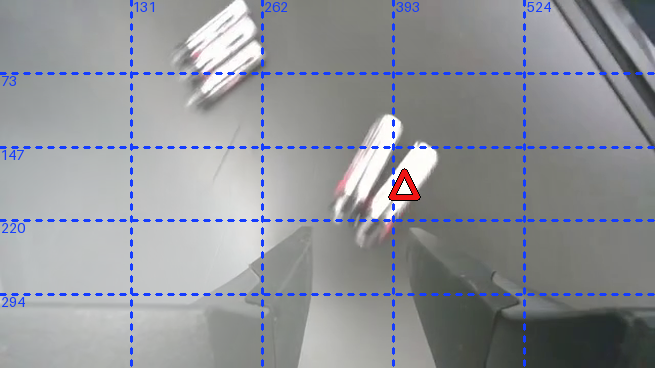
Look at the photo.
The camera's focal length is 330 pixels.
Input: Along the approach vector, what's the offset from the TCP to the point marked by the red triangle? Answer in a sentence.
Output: The forward offset of the point marked by the red triangle from the gripper's fingertips along the tool axis is 2.0 inches.
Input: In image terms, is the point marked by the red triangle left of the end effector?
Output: no
